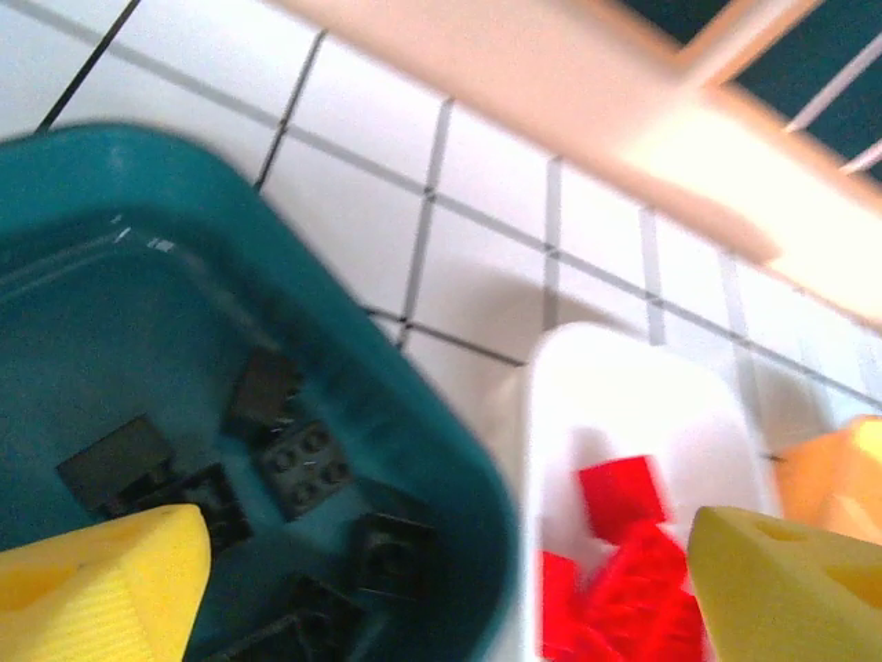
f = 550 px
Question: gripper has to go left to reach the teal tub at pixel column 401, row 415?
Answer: yes

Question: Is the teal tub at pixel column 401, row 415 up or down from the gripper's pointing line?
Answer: down

